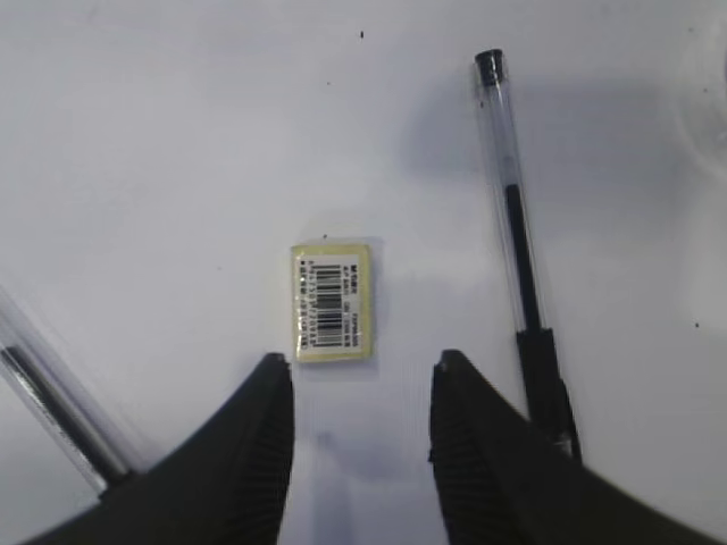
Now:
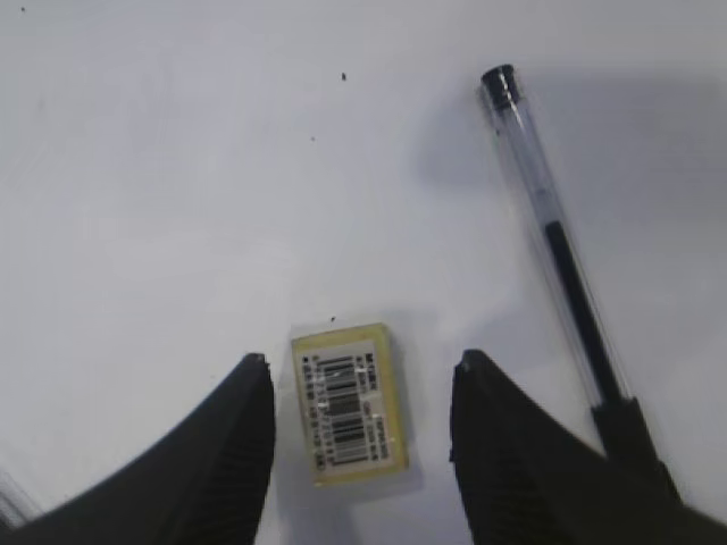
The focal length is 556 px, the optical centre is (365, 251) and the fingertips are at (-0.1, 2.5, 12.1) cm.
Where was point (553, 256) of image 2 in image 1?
[508, 213]
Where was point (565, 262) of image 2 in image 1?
[516, 218]
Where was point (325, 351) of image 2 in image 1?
[319, 258]
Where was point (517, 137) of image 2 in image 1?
[496, 112]
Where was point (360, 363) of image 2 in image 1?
[346, 272]
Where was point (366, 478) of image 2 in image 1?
[338, 359]
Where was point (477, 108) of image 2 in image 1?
[468, 81]
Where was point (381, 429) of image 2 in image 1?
[355, 324]
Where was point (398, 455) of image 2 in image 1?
[365, 345]
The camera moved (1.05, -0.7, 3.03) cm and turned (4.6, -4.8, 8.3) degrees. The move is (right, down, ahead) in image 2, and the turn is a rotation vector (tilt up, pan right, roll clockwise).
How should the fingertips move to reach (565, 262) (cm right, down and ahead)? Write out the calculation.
Same point in image 1: (516, 218)
Lens distortion: small
With the camera's turn undone = (516, 218) rotated by (-4.6, 4.8, -8.3) degrees = (563, 237)
Parallax in y = 237 - 262 = -25 px
Pixels from centre = 237 - 251 = -14 px
Depth = (focal length * move down - pixels from centre * move ahead) / parallax = (556 * (-0.7) - (-14) * 3.03) / (-25) = (-389.2 - (-42.42)) / (-25) = -346.78 / (-25) = 13.9 cm
Right of the camera = (x - centre x) * depth / focal length = (565 - 365) * 13.9 / 556 = 5.0 cm
Down from the camera = (y - centre y) * depth / focal length = (262 - 251) * 13.9 / 556 = 0.3 cm
From the fingertips = (right, down, depth) - fingertips = (5.0, 0.3, 13.9) - (-0.1, 2.5, 12.1) = (5.1, -2.2, 1.8) cm
If I closed now, would that point be between the fingertips? no
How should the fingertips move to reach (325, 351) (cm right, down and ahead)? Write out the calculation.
Same point in image 1: (319, 258)
Lens distortion: small
With the camera's turn undone = (319, 258) rotated by (-4.6, 4.8, -8.3) degrees = (370, 306)
Parallax in x = 370 - 325 = 45 px
Pixels from centre = 370 - 365 = 5 px
Depth = (focal length * move right - pixels from centre * move ahead) / parallax = (556 * 1.05 - 5 * 3.03) / 45 = (583.8 - 15.15) / 45 = 568.65 / 45 = 12.6 cm
Right of the camera = (x - centre x) * depth / focal length = (325 - 365) * 12.6 / 556 = -0.9 cm
Down from the camera = (y - centre y) * depth / focal length = (351 - 251) * 12.6 / 556 = 2.3 cm
From the fingertips = (right, down, depth) - fingertips = (-0.9, 2.3, 12.6) - (-0.1, 2.5, 12.1) = (-0.8, -0.2, 0.5) cm
If I closed now, would that point be between the fingertips? maybe
